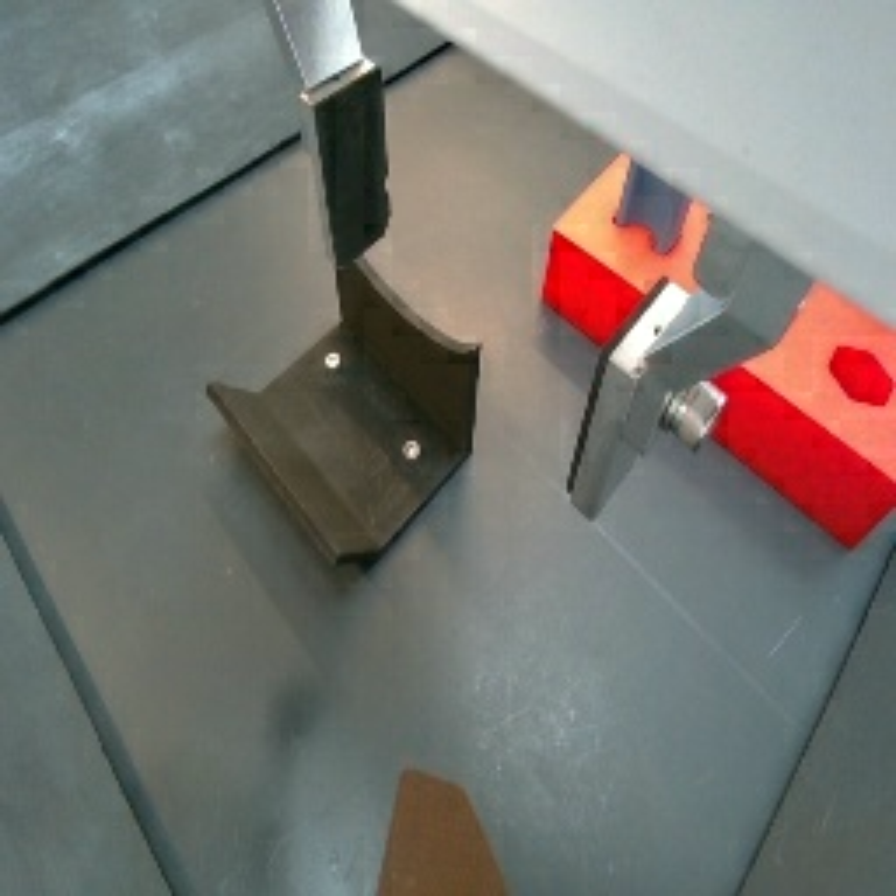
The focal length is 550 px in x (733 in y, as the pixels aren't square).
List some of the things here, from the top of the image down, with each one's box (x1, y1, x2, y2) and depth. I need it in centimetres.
red block: [542, 158, 896, 546], 29.9 cm
black plastic bracket: [206, 262, 480, 564], 34.3 cm

